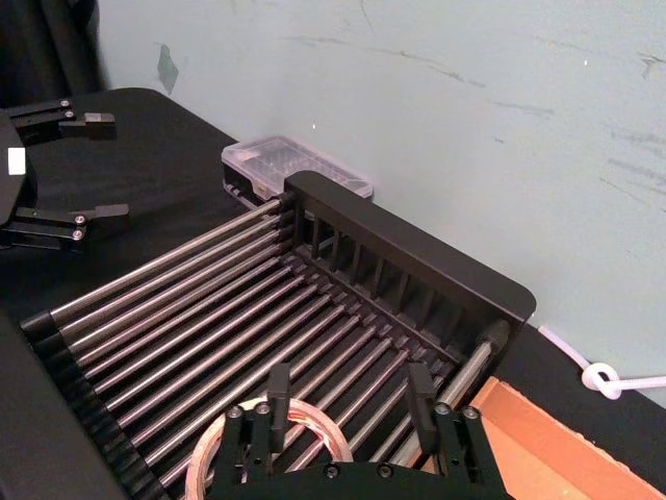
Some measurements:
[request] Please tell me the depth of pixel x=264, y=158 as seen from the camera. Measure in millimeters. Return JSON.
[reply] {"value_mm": 450}
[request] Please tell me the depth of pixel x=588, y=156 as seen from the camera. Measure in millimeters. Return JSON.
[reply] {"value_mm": 274}
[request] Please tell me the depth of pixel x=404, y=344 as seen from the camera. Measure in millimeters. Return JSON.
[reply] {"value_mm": 319}
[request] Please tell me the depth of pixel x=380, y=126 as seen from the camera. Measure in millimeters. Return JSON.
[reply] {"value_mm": 396}
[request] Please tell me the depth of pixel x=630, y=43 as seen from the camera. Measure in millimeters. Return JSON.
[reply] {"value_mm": 235}
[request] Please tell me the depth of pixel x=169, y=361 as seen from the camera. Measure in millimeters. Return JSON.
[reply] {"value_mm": 291}
